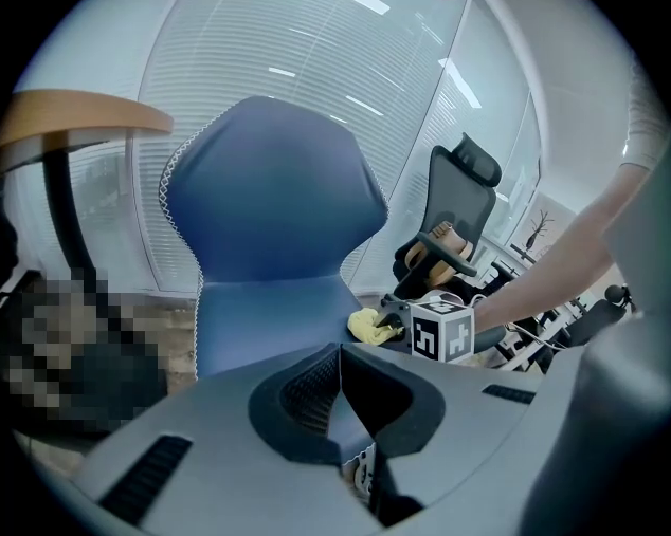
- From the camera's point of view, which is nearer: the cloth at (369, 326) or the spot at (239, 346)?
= spot at (239, 346)
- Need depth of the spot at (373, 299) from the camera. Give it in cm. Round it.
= 106
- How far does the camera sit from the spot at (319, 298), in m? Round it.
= 0.39
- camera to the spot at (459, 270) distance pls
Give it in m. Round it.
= 0.33
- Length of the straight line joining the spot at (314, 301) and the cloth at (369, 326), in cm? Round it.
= 14
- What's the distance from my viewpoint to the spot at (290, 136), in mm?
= 229
